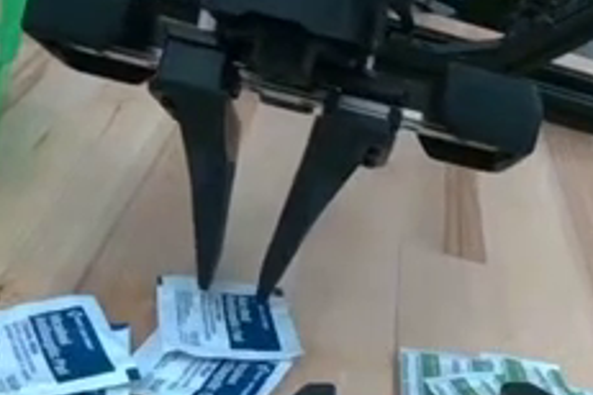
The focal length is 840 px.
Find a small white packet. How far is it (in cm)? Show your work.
Position in the image: (224, 324)
Endpoints: (157, 319), (291, 319)
Span in the image = 291 - 157 = 134 px
Actual span: about 5.0 cm
Depth = focal length * actual span / span in the image = 840 * 5.0 / 134 = 31.3 cm
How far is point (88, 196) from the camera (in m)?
0.361
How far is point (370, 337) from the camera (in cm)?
32.8
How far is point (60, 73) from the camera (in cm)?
45.2
